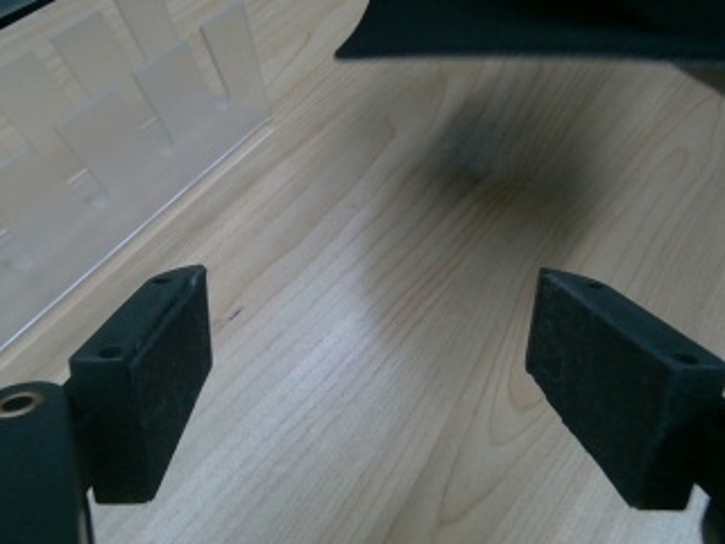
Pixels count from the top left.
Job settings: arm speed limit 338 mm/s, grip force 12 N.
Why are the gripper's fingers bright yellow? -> They aren't yellow; the gripper's fingers are black or very dark.
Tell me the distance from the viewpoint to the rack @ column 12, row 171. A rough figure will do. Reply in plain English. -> Seen from the camera, the rack @ column 12, row 171 lies at a depth of 17 cm.
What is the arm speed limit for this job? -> The arm speed limit is 338 mm/s.
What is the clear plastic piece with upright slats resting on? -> A wood-grain surface
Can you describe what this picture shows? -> Two dark gripper fingers are held open over a light wood-grain surface, with a clear slatted plastic piece at the upper left and a dark object jutting in at the top.
